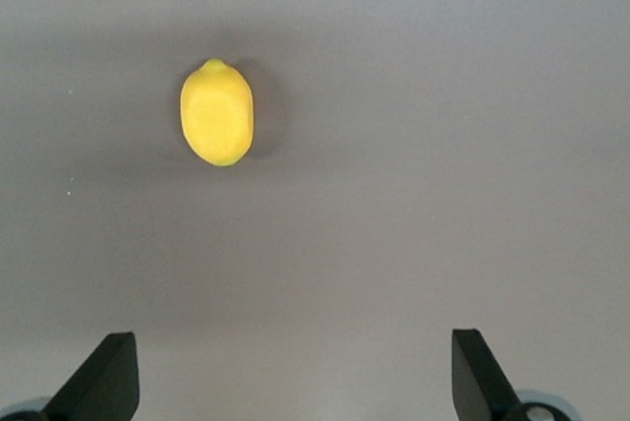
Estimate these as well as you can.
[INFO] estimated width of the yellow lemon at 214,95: 5.8 centimeters
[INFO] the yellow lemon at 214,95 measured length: 8.8 centimeters
